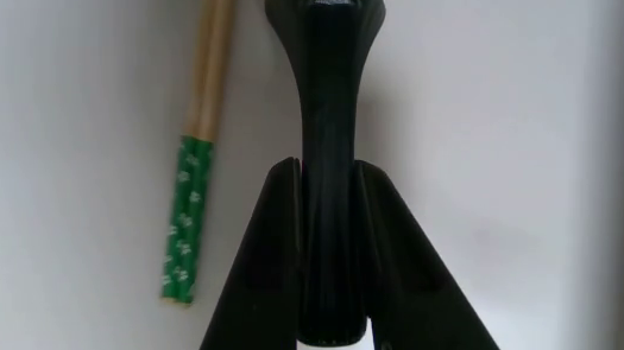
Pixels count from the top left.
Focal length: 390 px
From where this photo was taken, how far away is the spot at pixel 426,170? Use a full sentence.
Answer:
As far as I can tell, the spot at pixel 426,170 is 19.1 centimeters from the camera.
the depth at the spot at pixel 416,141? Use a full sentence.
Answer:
The distance between the lens and the spot at pixel 416,141 is 18.9 centimeters.
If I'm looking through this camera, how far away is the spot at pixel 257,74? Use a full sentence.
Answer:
The z-distance from the camera to the spot at pixel 257,74 is 17.5 centimeters.
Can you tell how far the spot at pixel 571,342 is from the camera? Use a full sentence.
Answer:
In camera coordinates, the spot at pixel 571,342 has a depth of 19.9 centimeters.
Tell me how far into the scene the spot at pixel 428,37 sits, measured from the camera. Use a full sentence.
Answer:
The spot at pixel 428,37 appears at a camera distance of 18.6 centimeters.
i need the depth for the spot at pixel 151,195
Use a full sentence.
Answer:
From the lens, the spot at pixel 151,195 is about 18.0 centimeters away.
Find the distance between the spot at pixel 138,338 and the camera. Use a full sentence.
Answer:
As far as I can tell, the spot at pixel 138,338 is 18.5 centimeters from the camera.
